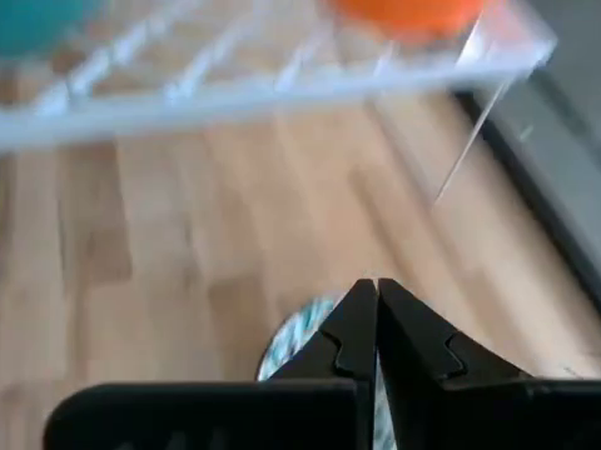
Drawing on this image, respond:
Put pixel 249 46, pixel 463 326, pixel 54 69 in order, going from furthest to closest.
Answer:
1. pixel 249 46
2. pixel 54 69
3. pixel 463 326

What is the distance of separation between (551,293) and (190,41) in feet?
1.36

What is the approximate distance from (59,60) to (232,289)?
28.5cm

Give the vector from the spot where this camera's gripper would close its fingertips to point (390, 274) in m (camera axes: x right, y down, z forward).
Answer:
(0.048, 0.019, 0.196)

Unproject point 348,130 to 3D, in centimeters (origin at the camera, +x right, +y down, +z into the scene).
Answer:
(4.6, -8.9, 37.7)

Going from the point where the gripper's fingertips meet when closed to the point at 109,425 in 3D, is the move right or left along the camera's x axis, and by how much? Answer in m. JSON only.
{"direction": "left", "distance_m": 0.038}

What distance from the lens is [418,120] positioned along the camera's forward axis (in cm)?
39.3

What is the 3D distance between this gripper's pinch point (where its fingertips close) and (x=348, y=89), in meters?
0.12

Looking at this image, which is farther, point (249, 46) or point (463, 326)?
point (249, 46)

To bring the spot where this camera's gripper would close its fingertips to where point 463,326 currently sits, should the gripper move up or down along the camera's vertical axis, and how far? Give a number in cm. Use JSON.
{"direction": "down", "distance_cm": 5.6}

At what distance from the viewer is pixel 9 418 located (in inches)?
9.51

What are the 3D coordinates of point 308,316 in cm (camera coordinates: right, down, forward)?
(0.5, 5.2, 22.8)

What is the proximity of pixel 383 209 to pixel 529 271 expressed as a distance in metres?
0.13

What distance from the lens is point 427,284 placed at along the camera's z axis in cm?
30.1

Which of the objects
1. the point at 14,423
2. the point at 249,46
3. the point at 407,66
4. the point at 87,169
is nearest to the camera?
the point at 407,66

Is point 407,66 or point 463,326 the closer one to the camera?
point 407,66

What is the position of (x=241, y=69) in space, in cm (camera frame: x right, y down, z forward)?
(-5.8, -15.6, 40.9)

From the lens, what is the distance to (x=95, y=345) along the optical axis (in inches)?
10.43

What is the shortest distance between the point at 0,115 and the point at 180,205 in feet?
0.55

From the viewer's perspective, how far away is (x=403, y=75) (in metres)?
0.20

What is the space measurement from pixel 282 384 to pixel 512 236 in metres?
0.35

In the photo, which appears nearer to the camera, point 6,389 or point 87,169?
point 6,389

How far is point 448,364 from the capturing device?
0.195 ft

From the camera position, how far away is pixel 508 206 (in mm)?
345

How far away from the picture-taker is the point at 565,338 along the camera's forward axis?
0.935ft

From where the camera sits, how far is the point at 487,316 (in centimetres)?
29.0

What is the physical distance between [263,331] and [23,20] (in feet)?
0.67
